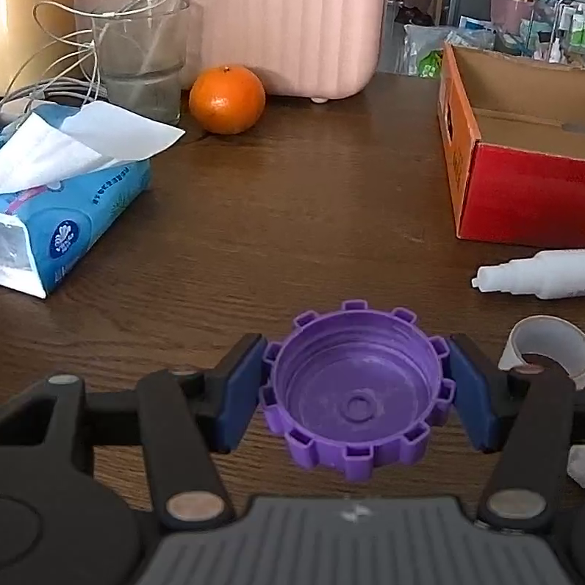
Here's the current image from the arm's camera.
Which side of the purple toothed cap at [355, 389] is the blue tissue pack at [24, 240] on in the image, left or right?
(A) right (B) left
(B) left

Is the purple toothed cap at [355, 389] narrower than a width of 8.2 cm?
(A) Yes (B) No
(A) Yes

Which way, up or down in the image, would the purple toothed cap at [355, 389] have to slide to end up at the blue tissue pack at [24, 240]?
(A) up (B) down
(A) up

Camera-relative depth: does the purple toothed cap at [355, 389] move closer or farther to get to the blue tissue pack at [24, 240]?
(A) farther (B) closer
(A) farther

